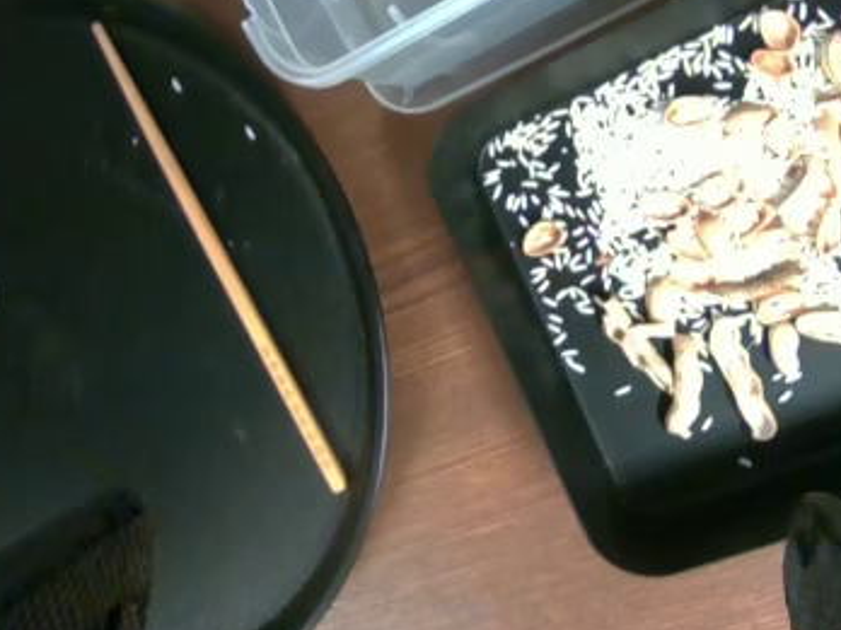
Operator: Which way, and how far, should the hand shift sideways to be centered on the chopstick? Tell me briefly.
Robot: 13.5 cm to the left or so.
